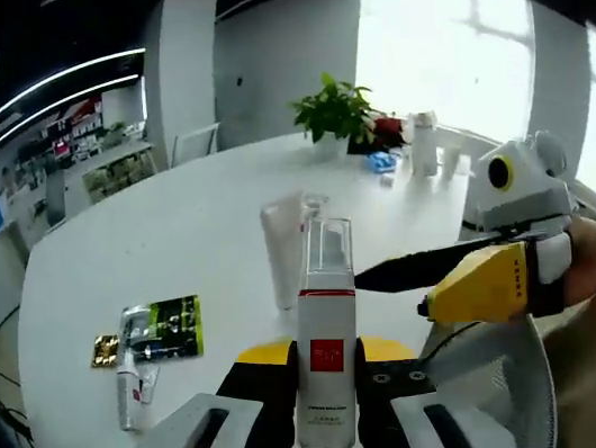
Operator: Taking depth into account, what's the distance between the spot at pixel x=180, y=110 and the spot at pixel x=241, y=46? Report lengths in m.
Robot: 1.27 metres
Operator: What depth does the camera see the potted plant at x=336, y=108 at? Report lengths in m.
Robot: 0.89 metres
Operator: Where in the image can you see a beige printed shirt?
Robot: can't see any beige printed shirt
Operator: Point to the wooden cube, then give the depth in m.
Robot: not found
